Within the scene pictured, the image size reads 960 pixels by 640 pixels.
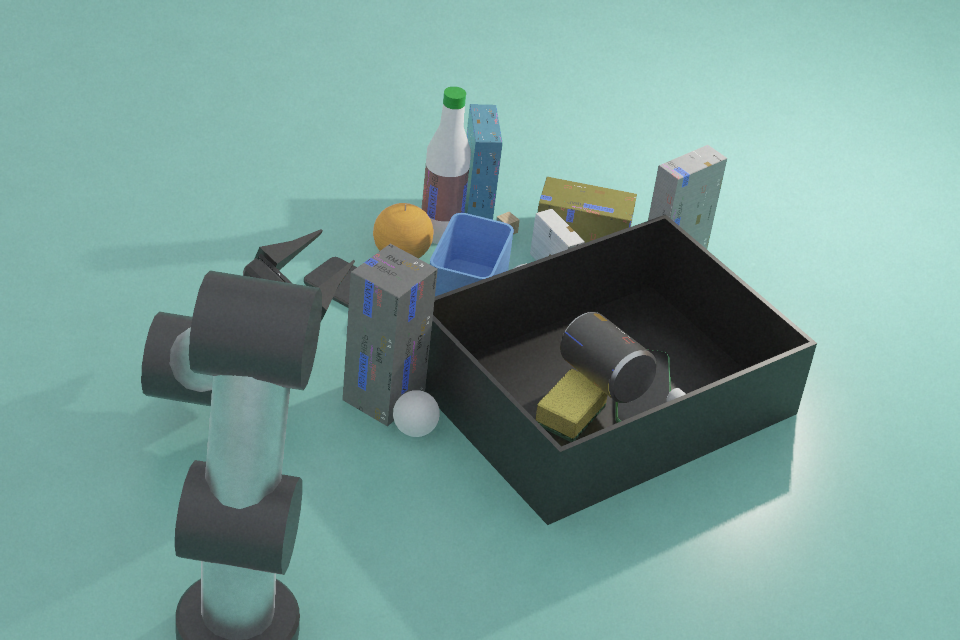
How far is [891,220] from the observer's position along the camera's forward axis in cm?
268.9

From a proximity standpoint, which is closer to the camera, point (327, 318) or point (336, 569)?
point (336, 569)

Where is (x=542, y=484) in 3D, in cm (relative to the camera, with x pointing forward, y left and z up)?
(212.1, -7.3, -19.2)

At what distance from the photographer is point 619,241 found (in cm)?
240.3

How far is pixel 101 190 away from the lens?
8.394ft

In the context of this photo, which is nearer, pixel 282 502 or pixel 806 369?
pixel 282 502

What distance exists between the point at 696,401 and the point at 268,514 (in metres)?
0.602

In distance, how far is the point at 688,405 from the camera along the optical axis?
216.8 cm

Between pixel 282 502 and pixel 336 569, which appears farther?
pixel 336 569

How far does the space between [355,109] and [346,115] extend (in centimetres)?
2.2

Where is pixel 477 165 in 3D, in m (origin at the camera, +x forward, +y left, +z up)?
(2.477, 0.003, 0.210)

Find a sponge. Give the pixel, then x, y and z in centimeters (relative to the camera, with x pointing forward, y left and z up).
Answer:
(570, 406), at (224.8, -11.2, -10.7)

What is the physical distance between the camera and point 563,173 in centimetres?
270.0

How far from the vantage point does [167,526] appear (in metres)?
2.081

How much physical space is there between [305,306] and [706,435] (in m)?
0.687

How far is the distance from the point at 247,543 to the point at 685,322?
84.9 centimetres

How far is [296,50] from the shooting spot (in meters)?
2.891

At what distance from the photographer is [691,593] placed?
2080 mm
